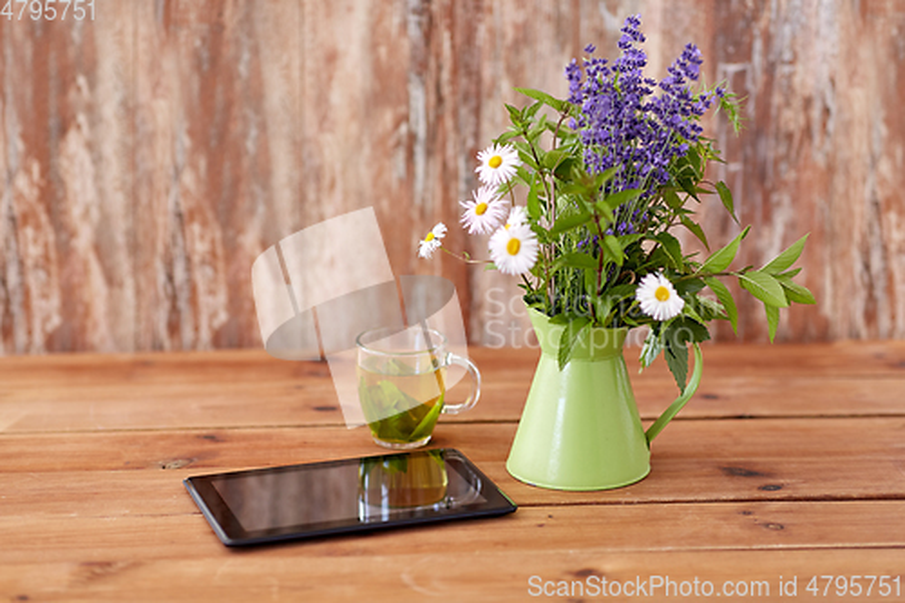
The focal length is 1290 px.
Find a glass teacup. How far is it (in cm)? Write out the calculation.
Position in the image: (408, 384)
Edge pixels: (404, 448), (409, 328)
Apparent size = √((409 - 404)² + (448 - 328)²) = 120 px
Actual size ≈ 8.8 cm
Distance = focal length · actual size / apparent size = 1290 · 8.8 / 120 = 94.6 cm
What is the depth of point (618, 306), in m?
0.857
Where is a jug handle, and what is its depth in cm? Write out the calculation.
Position in the image: (677, 401)
Edge pixels: (648, 446), (703, 359)
Apparent size = √((703 - 648)² + (446 - 359)²) = 103 px
Actual size ≈ 7.1 cm
Distance = focal length · actual size / apparent size = 1290 · 7.1 / 103 = 88.9 cm
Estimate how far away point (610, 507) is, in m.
0.857
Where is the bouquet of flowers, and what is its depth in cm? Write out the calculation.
Position in the image: (618, 205)
Edge pixels: (531, 89), (708, 335)
Apparent size = √((708 - 531)² + (335 - 89)²) = 303 px
Actual size ≈ 19.8 cm
Distance = focal length · actual size / apparent size = 1290 · 19.8 / 303 = 84.3 cm
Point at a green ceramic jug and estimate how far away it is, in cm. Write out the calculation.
Position in the image: (585, 415)
Edge pixels: (565, 489), (609, 330)
Apparent size = √((609 - 565)² + (489 - 330)²) = 165 px
Actual size ≈ 11.3 cm
Distance = focal length · actual size / apparent size = 1290 · 11.3 / 165 = 88.3 cm
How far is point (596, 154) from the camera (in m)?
0.820
